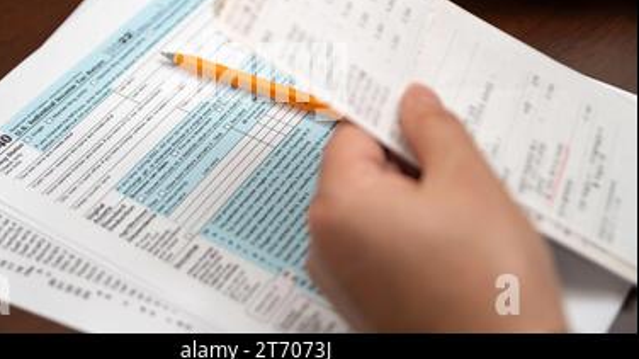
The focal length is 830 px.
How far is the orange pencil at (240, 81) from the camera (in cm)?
51.0
